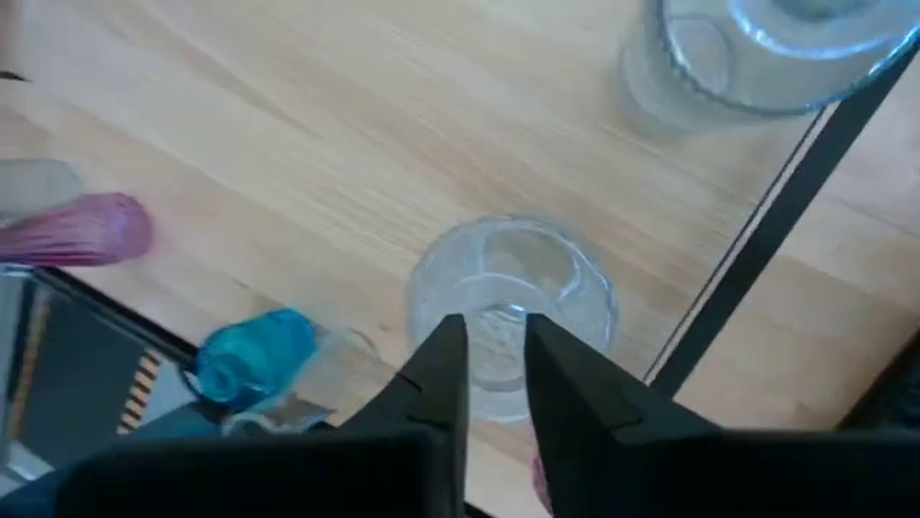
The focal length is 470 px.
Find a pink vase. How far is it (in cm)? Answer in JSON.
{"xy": [91, 232], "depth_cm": 42.2}
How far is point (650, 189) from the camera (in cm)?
21.1
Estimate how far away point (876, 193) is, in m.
0.311
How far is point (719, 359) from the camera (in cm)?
35.9
